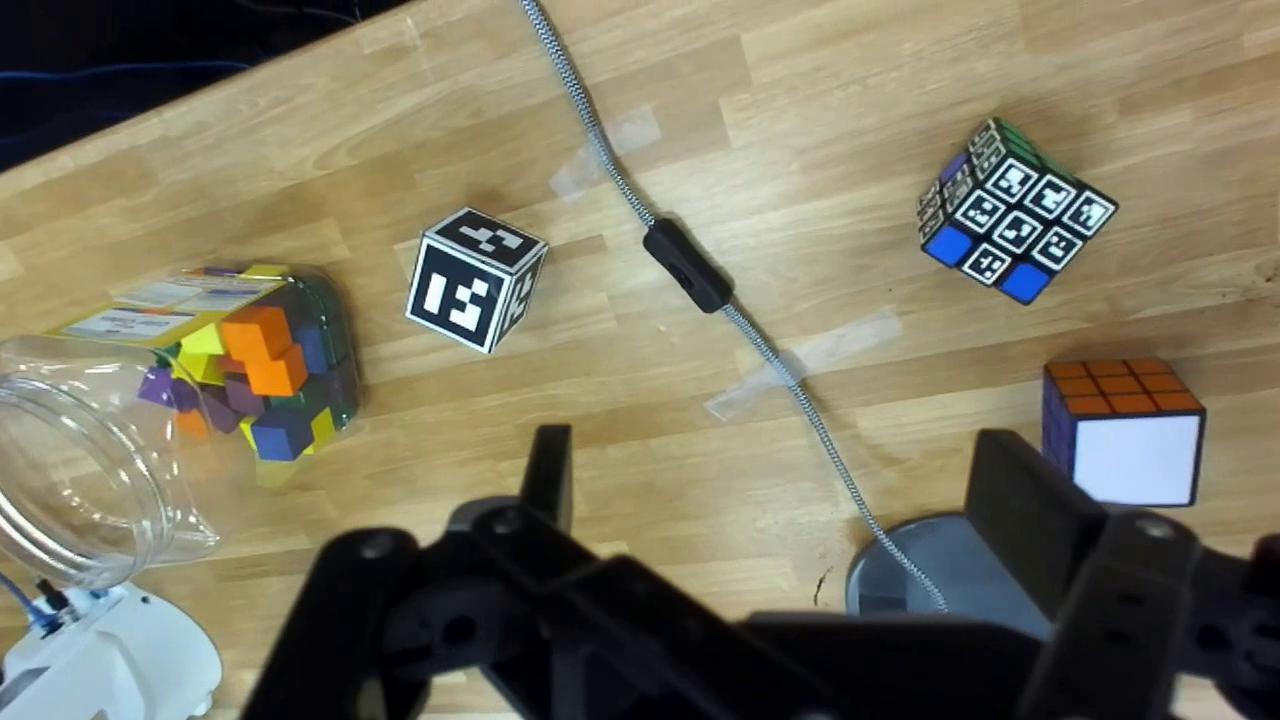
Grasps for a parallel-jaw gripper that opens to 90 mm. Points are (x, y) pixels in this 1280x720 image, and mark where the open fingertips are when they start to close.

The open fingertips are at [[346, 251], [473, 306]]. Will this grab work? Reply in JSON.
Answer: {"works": false, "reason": "finger_hits_object"}

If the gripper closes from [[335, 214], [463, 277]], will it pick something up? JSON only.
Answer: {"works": false, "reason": "finger_hits_object"}

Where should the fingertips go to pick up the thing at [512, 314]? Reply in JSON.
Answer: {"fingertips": [[416, 231], [542, 322]]}

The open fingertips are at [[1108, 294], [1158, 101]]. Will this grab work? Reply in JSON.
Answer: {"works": false, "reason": "slips"}

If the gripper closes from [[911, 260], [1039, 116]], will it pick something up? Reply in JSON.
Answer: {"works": true}

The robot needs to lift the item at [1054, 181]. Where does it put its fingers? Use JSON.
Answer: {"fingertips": [[1000, 298], [1020, 112]]}

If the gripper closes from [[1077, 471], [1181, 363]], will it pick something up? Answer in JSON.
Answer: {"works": true}

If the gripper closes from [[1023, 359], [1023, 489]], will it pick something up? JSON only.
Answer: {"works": false, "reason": "slips"}

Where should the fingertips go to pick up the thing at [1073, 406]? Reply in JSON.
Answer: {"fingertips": [[1045, 463], [1210, 374]]}

